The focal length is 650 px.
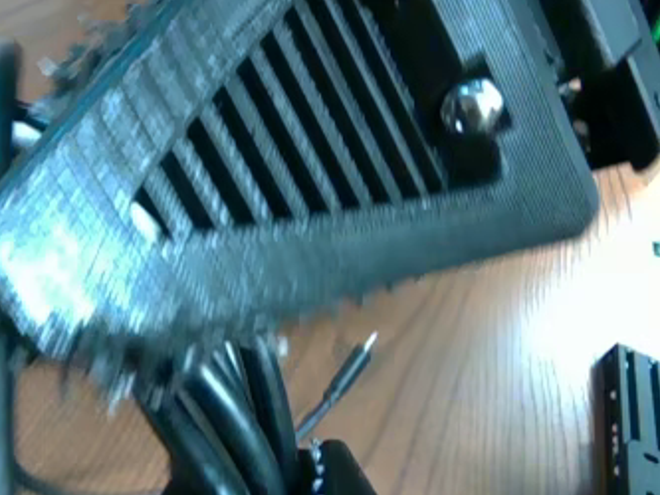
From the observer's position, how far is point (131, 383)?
0.067 m

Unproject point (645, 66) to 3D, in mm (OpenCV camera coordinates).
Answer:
(48, -28, 104)

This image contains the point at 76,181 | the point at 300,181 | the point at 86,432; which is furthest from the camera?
the point at 86,432

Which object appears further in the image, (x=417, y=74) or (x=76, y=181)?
(x=417, y=74)

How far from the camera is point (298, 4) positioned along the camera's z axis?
0.078 m

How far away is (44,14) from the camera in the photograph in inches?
25.34

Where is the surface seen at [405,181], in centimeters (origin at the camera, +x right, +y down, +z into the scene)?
(1.0, -0.9, 9.1)

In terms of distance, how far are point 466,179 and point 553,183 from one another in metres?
0.012

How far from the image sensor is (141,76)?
0.217 feet

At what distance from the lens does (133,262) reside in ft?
0.211

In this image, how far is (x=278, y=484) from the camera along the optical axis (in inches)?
3.14

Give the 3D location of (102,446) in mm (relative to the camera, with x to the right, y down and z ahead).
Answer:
(-129, 112, 351)

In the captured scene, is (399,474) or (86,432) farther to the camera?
(399,474)

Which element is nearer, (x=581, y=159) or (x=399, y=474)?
(x=581, y=159)

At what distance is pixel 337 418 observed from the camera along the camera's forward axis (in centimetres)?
42.0

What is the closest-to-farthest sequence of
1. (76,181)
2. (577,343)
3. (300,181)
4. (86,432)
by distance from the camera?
(76,181) → (300,181) → (86,432) → (577,343)

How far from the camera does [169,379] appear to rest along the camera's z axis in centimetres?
7.0

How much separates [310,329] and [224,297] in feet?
1.305

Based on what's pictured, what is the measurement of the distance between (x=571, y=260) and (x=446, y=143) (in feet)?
1.939

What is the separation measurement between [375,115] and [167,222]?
1.33 inches

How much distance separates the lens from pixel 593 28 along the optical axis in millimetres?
97

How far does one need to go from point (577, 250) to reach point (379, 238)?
61.9 centimetres

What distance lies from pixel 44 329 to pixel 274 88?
0.128 ft
